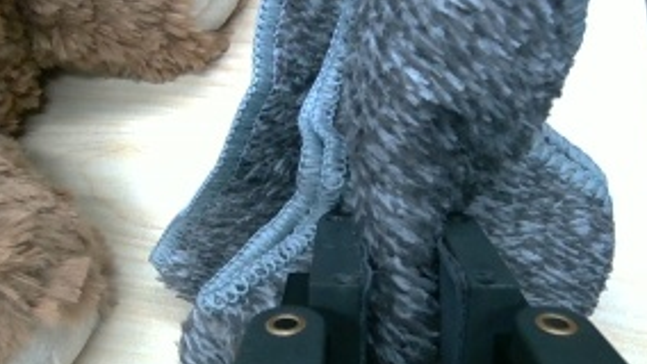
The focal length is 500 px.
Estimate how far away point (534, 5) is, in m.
0.074
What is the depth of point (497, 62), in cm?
7.6
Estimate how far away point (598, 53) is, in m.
0.200
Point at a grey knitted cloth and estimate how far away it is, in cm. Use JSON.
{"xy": [449, 19], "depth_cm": 7.4}
